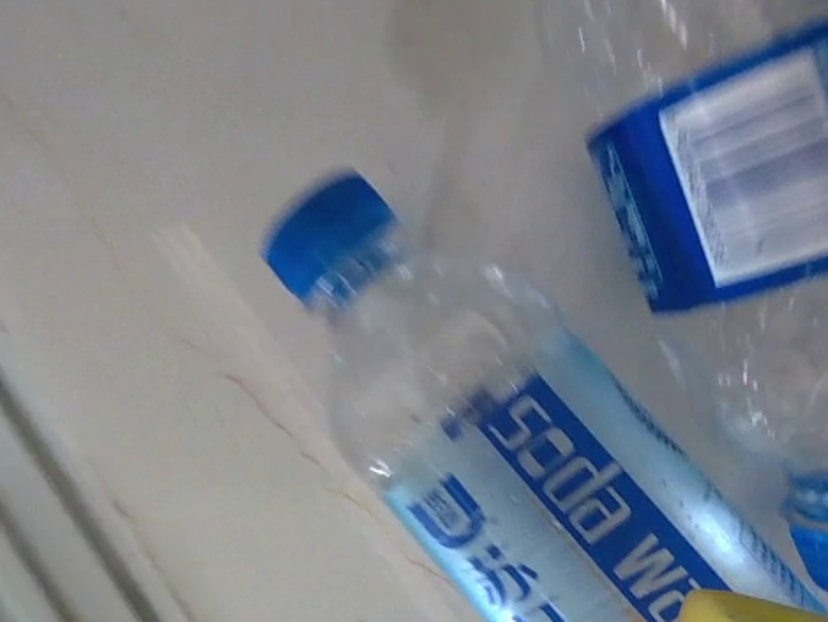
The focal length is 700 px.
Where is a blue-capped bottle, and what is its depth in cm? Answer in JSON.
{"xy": [576, 527], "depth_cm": 13.5}
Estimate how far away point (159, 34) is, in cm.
21.0
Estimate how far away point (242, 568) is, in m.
0.221
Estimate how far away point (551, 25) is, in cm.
17.5
